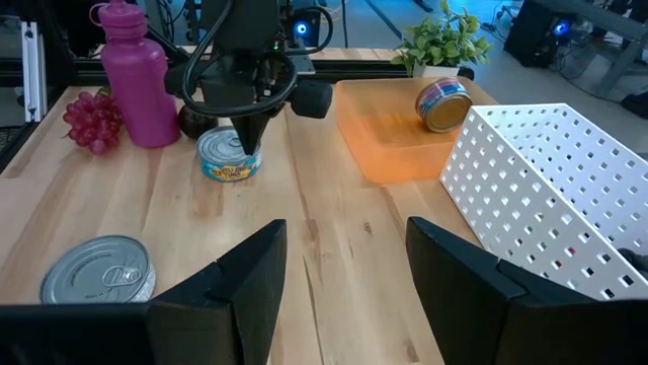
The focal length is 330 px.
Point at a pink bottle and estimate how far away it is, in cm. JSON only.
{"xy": [134, 60], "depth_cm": 39.2}
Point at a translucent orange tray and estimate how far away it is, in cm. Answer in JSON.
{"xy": [401, 152], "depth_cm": 42.4}
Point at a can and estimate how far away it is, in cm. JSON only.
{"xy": [102, 273], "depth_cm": 29.7}
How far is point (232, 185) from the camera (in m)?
0.433
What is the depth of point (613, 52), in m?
2.575
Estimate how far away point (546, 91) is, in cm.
266.6
